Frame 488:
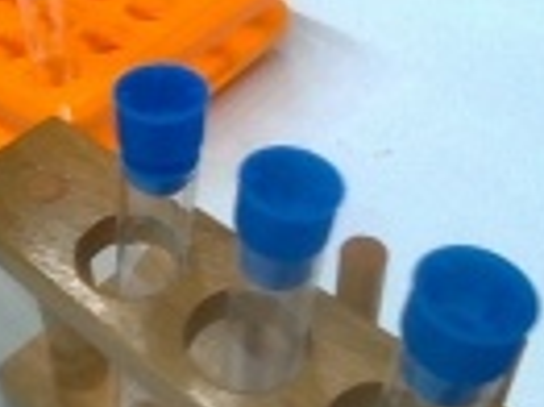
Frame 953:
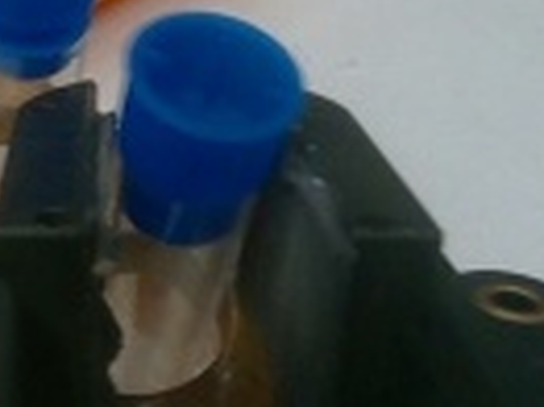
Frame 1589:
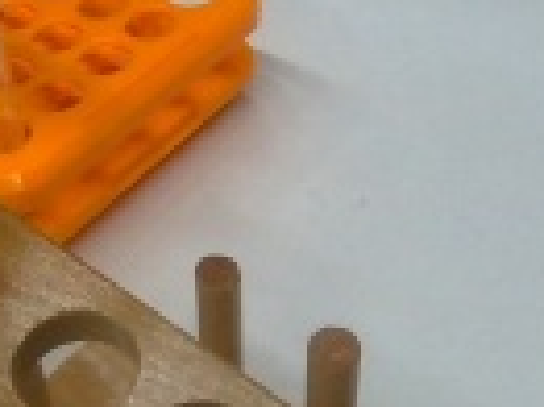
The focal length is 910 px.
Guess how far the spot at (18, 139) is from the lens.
Roughly 25.6 centimeters

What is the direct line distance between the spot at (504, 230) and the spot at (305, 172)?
Roughly 6.4 centimeters

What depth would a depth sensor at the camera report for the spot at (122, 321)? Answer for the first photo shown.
Roughly 16.8 centimeters

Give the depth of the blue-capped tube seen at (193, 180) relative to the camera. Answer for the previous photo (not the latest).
Roughly 7.4 centimeters

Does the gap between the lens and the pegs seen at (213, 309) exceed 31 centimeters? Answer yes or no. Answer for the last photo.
No

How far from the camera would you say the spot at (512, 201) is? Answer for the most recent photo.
Roughly 30.6 centimeters

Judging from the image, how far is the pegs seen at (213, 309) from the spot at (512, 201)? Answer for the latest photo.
Roughly 14.3 centimeters

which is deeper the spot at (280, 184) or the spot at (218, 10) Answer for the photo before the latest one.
The spot at (218, 10)

